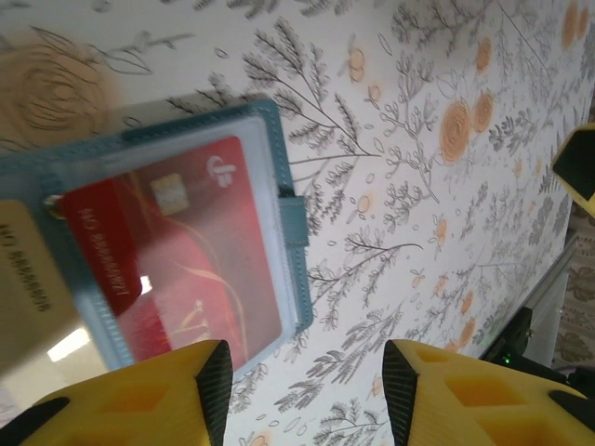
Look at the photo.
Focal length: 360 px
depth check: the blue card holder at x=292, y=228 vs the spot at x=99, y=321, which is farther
The blue card holder at x=292, y=228
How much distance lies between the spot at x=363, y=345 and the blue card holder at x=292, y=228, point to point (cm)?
11 centimetres
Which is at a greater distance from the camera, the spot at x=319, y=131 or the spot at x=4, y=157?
The spot at x=319, y=131
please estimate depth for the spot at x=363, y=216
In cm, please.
19 centimetres
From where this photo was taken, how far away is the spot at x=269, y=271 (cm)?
14 centimetres
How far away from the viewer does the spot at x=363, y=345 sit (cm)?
22 centimetres
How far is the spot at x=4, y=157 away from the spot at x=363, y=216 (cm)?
15 centimetres
